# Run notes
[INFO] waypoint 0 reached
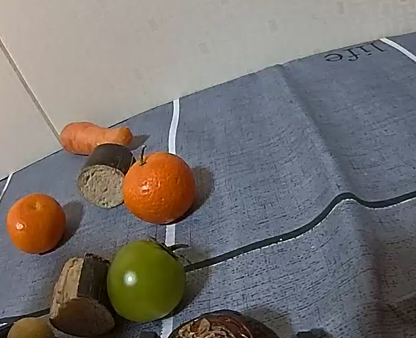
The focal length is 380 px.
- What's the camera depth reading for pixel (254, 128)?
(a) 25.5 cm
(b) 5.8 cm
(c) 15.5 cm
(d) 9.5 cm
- (a)
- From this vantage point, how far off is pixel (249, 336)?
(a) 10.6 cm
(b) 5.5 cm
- (a)
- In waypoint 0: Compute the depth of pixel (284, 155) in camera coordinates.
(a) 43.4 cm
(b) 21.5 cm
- (b)
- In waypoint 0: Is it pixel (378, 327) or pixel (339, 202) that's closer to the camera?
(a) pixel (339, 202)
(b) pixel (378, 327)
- (b)
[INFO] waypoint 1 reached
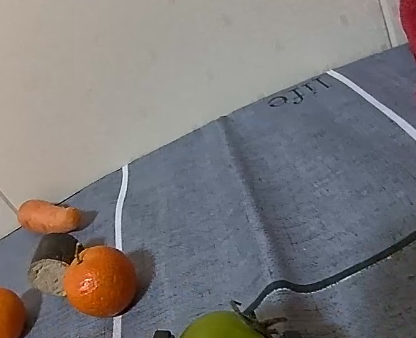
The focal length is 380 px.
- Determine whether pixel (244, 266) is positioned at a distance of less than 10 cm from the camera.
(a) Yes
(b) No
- (b)
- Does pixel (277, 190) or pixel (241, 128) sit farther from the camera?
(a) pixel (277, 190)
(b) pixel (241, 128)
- (b)
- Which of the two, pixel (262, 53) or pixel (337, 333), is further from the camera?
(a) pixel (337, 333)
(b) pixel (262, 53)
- (b)
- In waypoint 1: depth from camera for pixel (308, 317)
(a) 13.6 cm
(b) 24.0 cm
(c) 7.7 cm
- (a)
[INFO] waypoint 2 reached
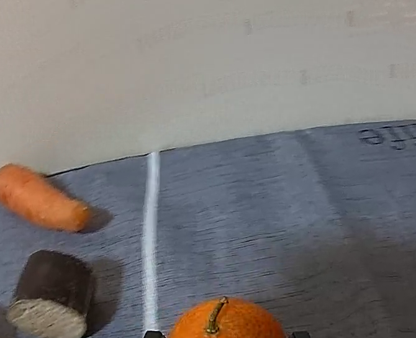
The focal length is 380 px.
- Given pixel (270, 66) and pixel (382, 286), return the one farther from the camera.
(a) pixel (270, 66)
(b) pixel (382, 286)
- (a)
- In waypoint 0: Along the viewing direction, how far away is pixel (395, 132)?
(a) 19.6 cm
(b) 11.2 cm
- (a)
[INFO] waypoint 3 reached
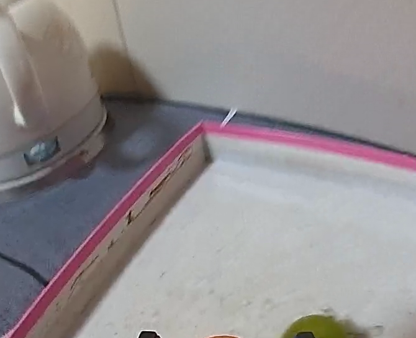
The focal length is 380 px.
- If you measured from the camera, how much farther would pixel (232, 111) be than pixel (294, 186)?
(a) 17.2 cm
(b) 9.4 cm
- (b)
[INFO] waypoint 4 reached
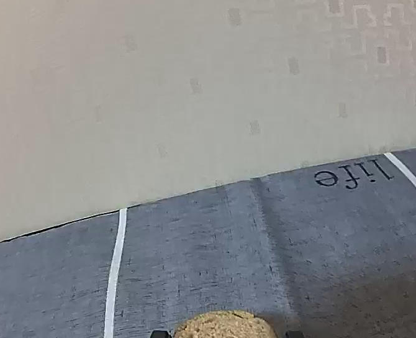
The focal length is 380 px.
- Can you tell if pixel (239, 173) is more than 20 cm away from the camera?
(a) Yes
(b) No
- (a)
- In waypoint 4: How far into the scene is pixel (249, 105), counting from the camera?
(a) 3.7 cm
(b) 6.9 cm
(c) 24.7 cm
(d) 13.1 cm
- (c)
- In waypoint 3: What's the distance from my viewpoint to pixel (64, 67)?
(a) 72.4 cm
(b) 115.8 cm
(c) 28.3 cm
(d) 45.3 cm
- (c)
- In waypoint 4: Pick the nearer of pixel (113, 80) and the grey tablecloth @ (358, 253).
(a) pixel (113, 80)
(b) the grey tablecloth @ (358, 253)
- (b)
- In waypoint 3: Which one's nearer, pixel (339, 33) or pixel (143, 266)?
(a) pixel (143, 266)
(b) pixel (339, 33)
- (a)
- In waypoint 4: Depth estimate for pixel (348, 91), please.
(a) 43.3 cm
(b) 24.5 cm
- (b)
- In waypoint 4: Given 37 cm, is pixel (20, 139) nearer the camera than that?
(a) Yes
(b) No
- (a)
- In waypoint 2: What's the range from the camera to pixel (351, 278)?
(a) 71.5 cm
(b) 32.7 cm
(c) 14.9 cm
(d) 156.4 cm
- (c)
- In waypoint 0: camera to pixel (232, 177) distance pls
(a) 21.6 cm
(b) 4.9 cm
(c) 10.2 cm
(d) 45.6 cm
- (a)
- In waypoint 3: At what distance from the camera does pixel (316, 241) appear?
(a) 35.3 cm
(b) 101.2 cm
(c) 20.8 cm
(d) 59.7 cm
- (c)
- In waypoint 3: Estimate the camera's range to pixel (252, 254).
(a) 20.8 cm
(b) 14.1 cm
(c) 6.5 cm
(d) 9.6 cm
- (a)
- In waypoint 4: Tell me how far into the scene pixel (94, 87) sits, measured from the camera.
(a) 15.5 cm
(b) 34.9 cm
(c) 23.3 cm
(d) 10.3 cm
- (c)
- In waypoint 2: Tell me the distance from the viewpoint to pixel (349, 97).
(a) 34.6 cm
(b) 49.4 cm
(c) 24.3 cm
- (c)
